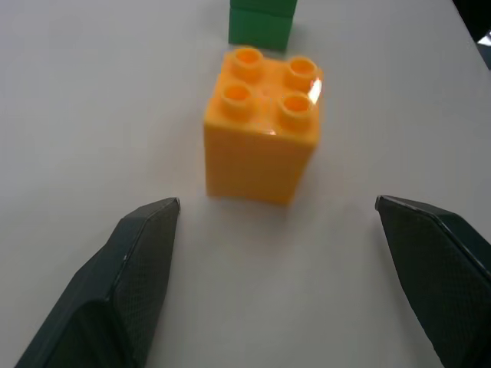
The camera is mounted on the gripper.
gripper opening for the orange-yellow cube located at x=262, y=135: 3.0 cm
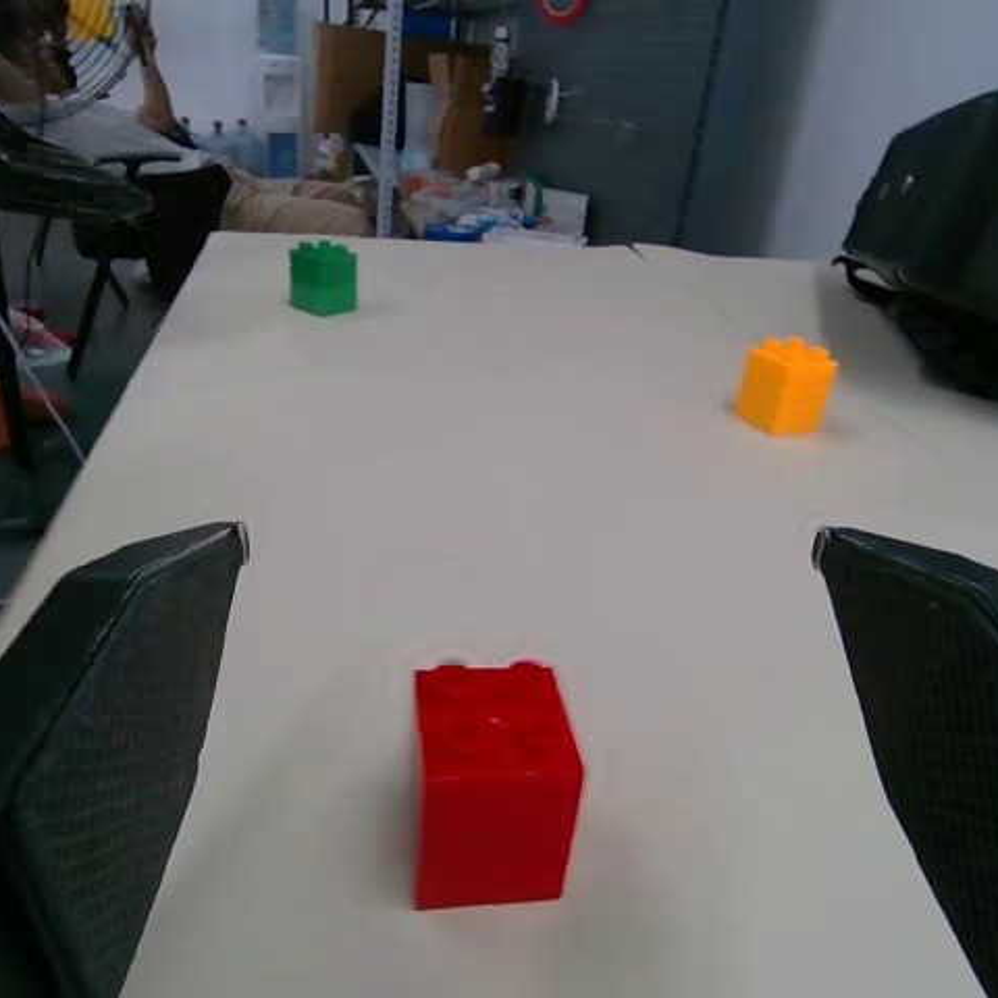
gripper opening for the red cube located at x=497, y=782: 3.2 cm
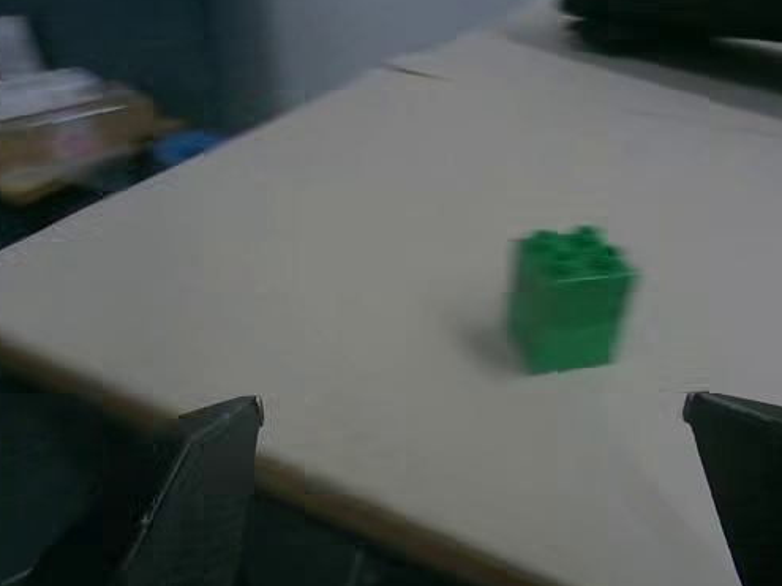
gripper opening for the green cube located at x=571, y=300: 4.4 cm
